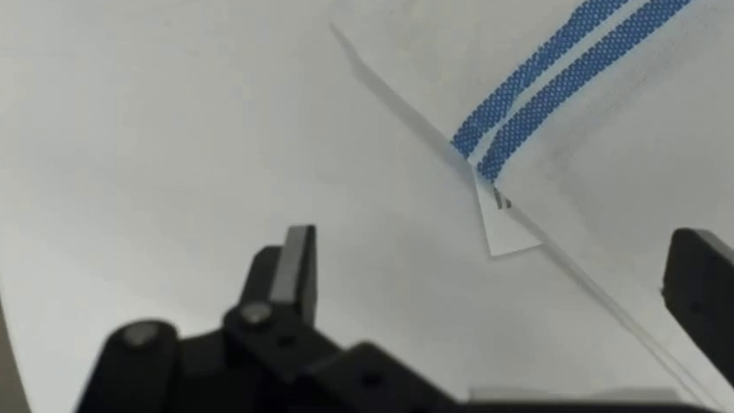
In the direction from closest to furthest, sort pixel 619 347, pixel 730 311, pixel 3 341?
1. pixel 730 311
2. pixel 619 347
3. pixel 3 341

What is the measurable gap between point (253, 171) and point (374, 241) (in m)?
0.057

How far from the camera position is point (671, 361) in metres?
0.276

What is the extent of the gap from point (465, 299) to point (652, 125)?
0.333 feet

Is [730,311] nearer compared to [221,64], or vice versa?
[730,311]

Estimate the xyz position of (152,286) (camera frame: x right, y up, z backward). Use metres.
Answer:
(-0.091, -0.034, -0.272)

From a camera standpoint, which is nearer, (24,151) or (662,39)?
(662,39)

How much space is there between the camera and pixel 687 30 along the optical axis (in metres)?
0.228

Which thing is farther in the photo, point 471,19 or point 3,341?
point 3,341

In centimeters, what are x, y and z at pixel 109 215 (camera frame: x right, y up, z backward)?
(-10.5, -0.4, -26.1)

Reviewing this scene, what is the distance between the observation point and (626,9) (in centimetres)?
22.7

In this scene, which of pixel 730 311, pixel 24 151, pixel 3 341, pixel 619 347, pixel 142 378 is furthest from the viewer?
pixel 3 341

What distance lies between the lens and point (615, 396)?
11.16 inches

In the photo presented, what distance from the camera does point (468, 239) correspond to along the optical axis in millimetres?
263

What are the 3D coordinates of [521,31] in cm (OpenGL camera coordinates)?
(5.7, 6.5, -23.4)

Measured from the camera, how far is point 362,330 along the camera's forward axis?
10.97 inches

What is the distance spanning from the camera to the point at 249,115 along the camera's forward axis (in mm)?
247

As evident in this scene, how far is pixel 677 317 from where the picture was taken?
0.157m

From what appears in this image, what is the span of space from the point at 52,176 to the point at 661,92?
238mm

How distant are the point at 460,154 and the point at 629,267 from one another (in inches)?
3.33

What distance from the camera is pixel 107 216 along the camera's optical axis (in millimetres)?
261

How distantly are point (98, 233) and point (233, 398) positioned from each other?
17.3 centimetres

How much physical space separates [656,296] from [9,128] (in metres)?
0.269
